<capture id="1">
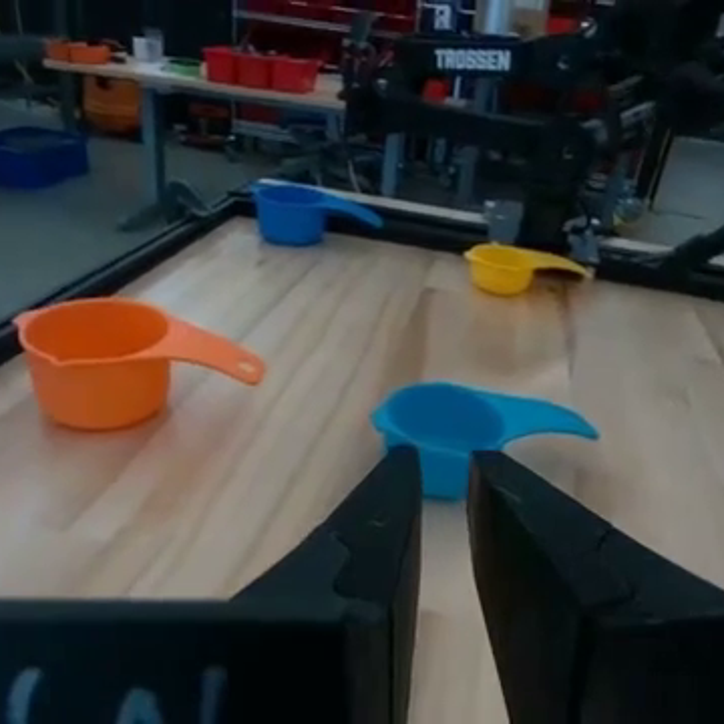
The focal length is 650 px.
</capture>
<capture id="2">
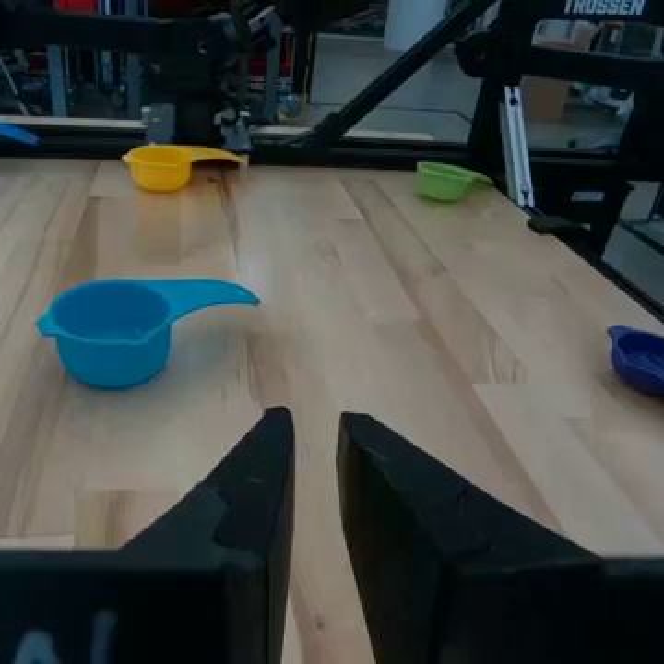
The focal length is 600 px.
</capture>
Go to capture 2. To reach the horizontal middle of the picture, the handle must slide right.
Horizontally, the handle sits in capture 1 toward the left.
